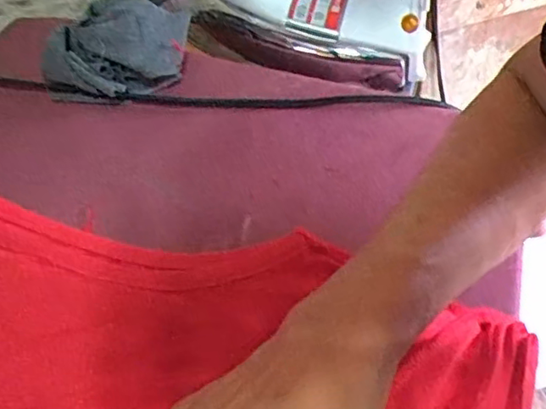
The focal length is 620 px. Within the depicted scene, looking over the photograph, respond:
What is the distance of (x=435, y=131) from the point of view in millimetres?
477

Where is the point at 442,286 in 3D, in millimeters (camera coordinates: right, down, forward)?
(75, 37, 272)

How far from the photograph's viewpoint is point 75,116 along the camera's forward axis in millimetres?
480

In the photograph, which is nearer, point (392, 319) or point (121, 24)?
point (392, 319)

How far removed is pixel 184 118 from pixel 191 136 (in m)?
0.02

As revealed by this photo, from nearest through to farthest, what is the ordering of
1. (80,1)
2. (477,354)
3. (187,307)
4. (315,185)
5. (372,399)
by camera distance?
(372,399)
(477,354)
(187,307)
(315,185)
(80,1)

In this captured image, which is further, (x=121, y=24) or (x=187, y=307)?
(x=121, y=24)

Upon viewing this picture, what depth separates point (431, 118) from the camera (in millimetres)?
486

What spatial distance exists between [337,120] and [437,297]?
0.782 feet

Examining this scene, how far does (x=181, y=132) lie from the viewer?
0.47 meters

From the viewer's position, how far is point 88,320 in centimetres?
34.2

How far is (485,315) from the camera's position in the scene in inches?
13.17

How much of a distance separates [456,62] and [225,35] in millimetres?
289

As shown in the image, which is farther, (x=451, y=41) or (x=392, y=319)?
(x=451, y=41)

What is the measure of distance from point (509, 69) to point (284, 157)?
0.565 feet

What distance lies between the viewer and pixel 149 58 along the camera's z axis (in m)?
0.48

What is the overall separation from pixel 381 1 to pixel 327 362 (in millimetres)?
384

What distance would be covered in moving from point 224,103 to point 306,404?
30.9 centimetres

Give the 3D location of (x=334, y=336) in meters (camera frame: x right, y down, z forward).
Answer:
(0.024, 0.052, 0.241)

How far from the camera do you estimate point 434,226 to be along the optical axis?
0.940ft

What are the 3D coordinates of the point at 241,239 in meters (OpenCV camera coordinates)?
(-0.021, 0.023, 0.410)

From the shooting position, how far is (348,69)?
1.820 ft

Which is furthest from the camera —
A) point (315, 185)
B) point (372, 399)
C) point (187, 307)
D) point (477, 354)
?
point (315, 185)
